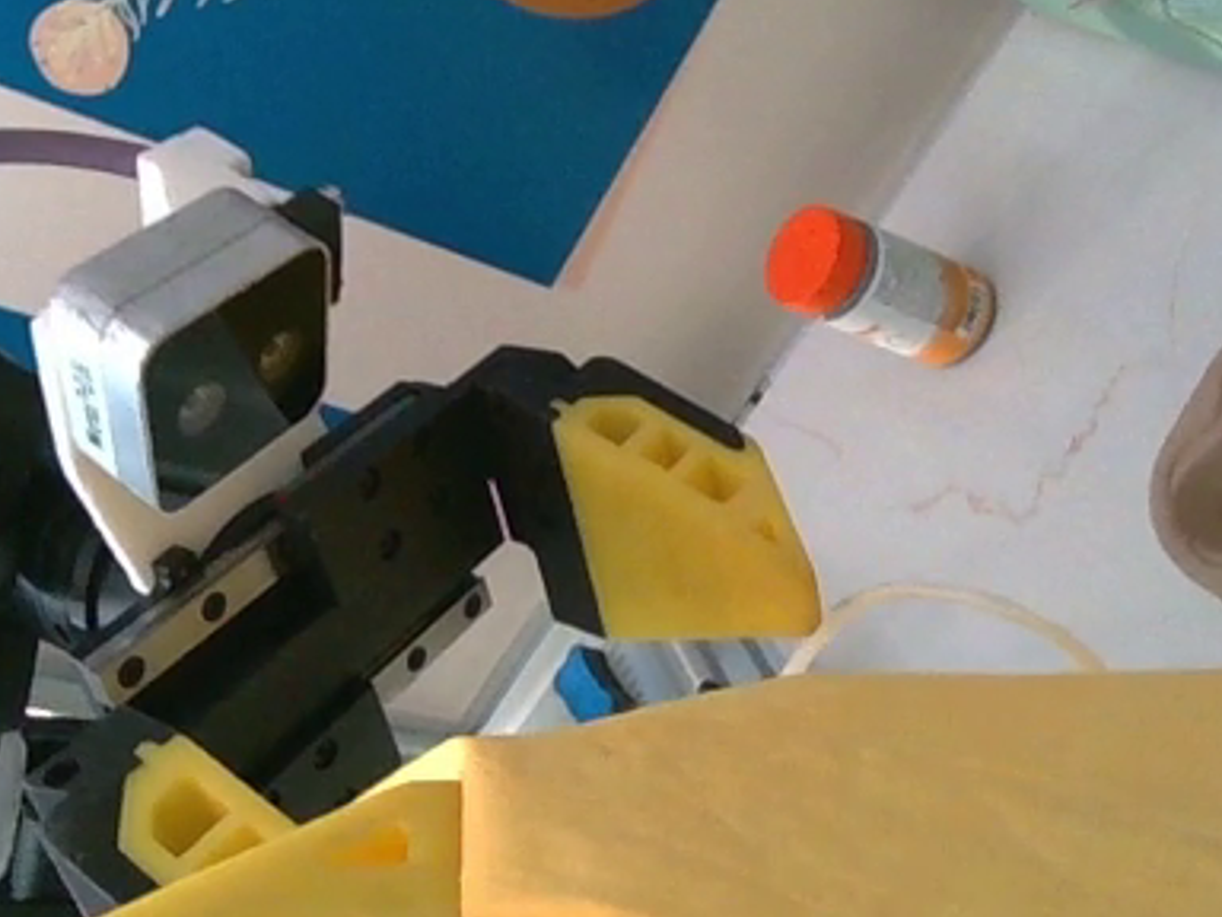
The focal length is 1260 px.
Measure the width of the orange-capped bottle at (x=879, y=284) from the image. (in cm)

That'd be about 5.3 cm.

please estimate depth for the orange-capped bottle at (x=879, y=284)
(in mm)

The camera is 594 mm from the orange-capped bottle at (x=879, y=284).

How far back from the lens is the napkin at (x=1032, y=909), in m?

About 0.065 m.

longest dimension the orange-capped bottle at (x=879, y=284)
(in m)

Best guess, 0.119 m.

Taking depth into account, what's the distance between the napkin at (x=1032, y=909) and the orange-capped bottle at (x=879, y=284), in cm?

Around 56.3 cm.

